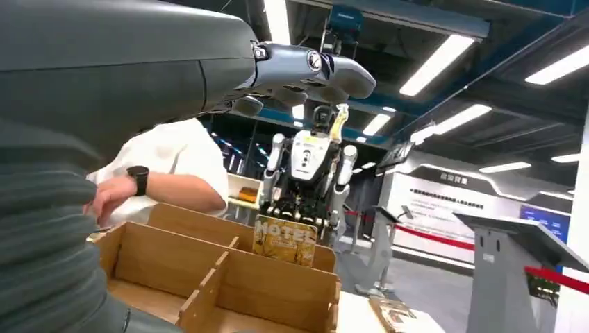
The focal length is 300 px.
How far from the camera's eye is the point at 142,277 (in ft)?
0.892

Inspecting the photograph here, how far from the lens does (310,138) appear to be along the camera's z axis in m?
2.134

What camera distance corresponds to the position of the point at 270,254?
0.269 metres

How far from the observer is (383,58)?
135.30 inches

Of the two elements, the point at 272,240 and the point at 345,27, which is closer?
the point at 272,240

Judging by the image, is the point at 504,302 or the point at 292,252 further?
the point at 504,302

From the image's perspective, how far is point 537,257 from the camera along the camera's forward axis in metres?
1.266

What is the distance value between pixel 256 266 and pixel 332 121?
2037 millimetres

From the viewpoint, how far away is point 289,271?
26.1cm

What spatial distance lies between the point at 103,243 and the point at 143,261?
0.125 ft

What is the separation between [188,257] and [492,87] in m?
4.199

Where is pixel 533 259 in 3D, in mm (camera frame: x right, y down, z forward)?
(1001, 392, 1259)

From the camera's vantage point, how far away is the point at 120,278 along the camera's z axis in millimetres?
274

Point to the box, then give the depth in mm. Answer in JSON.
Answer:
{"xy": [229, 277], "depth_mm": 266}

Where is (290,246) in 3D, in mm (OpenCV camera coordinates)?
(-7, 69, 263)

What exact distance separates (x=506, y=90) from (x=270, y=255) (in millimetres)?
4262

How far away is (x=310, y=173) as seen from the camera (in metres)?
2.096

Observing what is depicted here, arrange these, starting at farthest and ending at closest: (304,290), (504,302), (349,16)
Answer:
(349,16) > (504,302) > (304,290)
